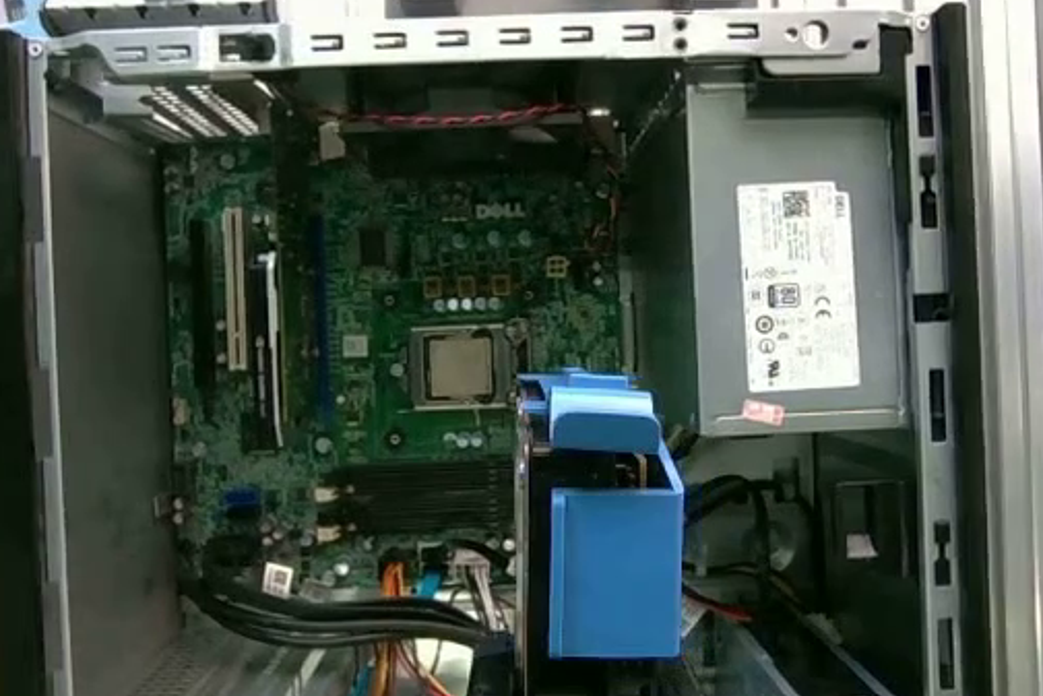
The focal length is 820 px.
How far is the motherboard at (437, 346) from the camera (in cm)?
44.1
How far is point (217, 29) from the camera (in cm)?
28.4
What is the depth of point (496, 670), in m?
0.14
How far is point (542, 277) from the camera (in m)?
0.44
